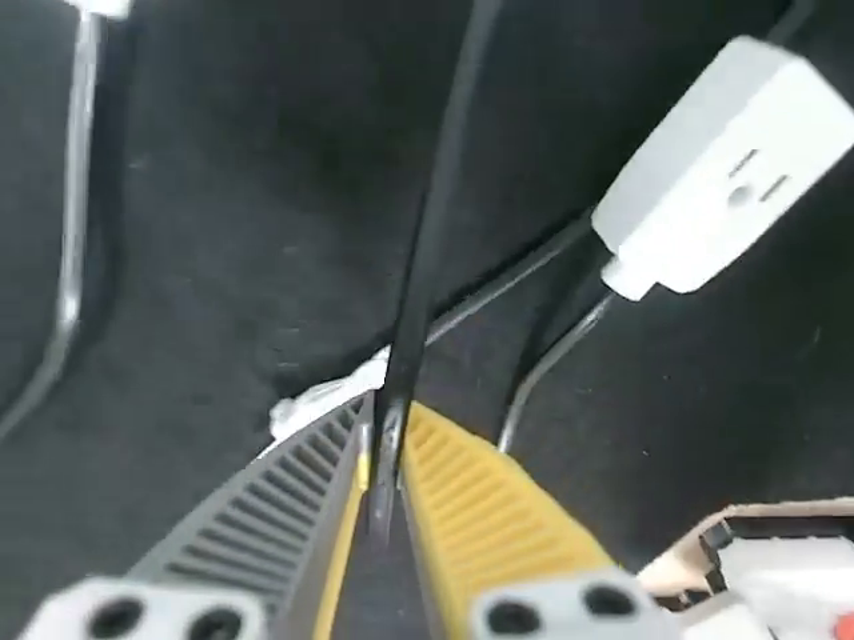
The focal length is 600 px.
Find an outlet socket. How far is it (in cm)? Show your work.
Pixel: (727, 186)
Edges: (660, 124), (765, 233)
Span in the image = √((765 - 660)² + (233 - 124)²) = 151 px
True span ≈ 3.3 cm
Distance from the camera = focal length · true span / span in the image = 600 · 3.3 / 151 = 13.1 cm
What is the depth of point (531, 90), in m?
0.13
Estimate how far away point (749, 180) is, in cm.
12.6
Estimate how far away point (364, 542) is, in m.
0.20
